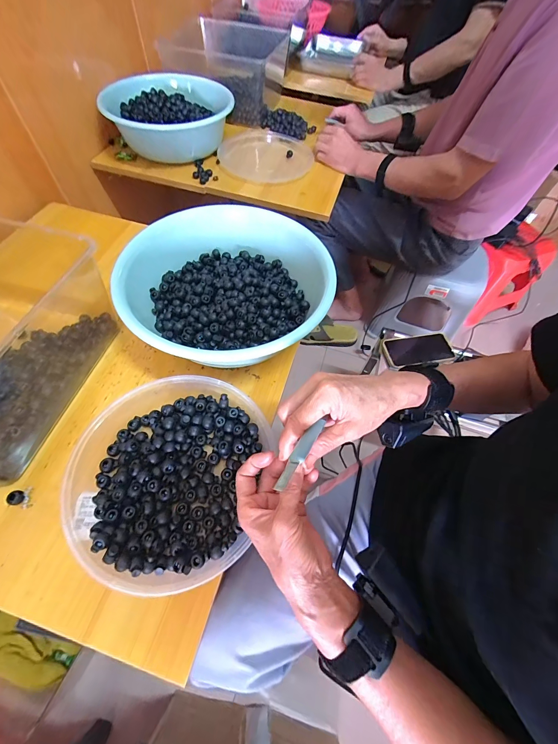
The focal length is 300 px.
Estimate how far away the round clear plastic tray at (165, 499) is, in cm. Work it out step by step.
Edges: (169, 377), (167, 595)
Physical size ≈ 25.8 cm
Size in pixels = sqrt((169 - 167)^2 + (595 - 377)^2) = 218 px
Depth = focal length * physical size / size in pixels = 300 * 25.8 / 218 = 35.5 cm
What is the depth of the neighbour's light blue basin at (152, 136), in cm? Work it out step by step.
Edges: (96, 106), (234, 106)
Physical size ≈ 33.0 cm
Size in pixels = 234 - 96 = 138 px
Depth = focal length * physical size / size in pixels = 300 * 33.0 / 138 = 71.7 cm
